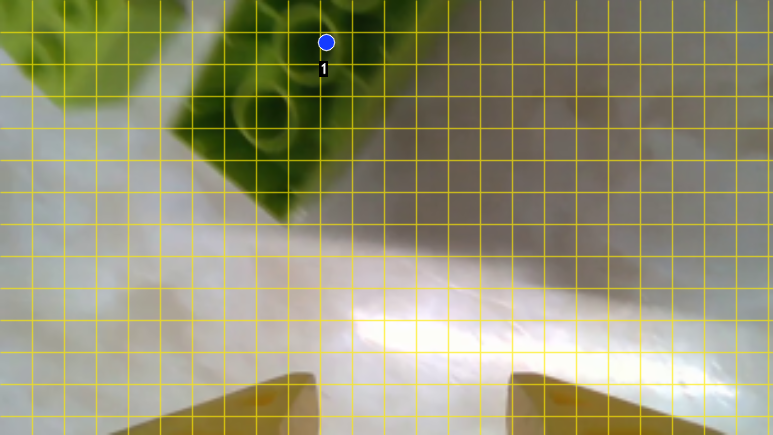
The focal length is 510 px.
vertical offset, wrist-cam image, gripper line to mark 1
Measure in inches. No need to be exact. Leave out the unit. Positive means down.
-2
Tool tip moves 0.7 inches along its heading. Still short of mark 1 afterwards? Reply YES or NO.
YES
